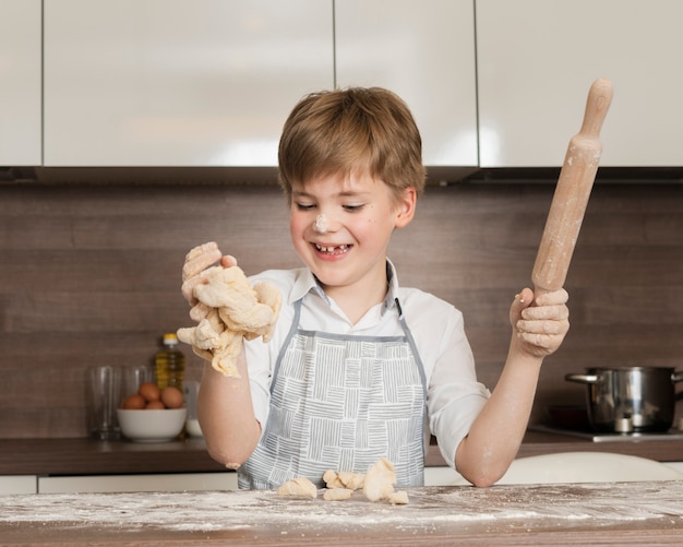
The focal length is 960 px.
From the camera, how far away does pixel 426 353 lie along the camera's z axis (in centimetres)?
135

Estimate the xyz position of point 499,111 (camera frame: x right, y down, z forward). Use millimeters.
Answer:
(346, -354, 2111)

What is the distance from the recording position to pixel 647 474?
1.48 m

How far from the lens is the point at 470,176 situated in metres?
2.25

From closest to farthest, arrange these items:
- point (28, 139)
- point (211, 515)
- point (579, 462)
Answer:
point (211, 515) → point (579, 462) → point (28, 139)

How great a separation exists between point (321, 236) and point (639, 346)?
1.48 metres

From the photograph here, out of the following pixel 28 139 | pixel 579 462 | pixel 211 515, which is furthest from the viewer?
pixel 28 139

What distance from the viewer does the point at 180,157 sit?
206 cm

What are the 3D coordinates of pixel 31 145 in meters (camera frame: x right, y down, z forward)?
(-0.66, -0.27, 2.03)

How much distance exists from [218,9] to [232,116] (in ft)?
0.76

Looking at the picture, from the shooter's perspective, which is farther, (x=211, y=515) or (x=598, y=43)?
(x=598, y=43)

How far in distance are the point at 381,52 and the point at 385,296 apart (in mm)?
884

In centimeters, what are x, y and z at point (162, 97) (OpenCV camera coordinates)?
(-38, -38, 206)

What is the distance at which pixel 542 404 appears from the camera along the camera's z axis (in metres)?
2.40

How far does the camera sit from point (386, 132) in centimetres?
125

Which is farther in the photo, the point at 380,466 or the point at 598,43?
the point at 598,43

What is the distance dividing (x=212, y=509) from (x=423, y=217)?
5.20 feet

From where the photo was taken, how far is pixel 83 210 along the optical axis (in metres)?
2.34

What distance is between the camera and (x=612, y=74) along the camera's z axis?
2.15 metres

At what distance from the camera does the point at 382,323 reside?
135cm

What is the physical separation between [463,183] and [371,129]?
3.87 feet

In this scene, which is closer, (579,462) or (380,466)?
(380,466)

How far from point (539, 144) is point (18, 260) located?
4.14 ft
